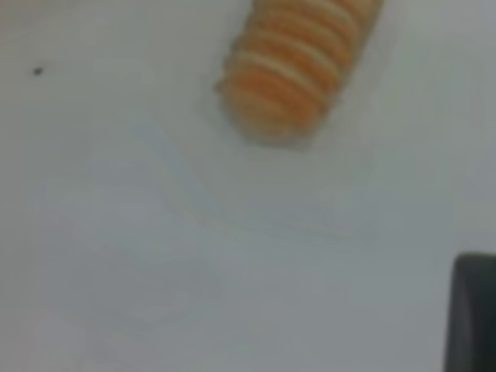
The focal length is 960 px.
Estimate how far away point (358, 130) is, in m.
0.513
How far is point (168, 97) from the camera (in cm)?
52.5
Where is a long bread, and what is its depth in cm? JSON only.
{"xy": [309, 24], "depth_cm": 49.5}
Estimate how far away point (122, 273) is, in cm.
47.3
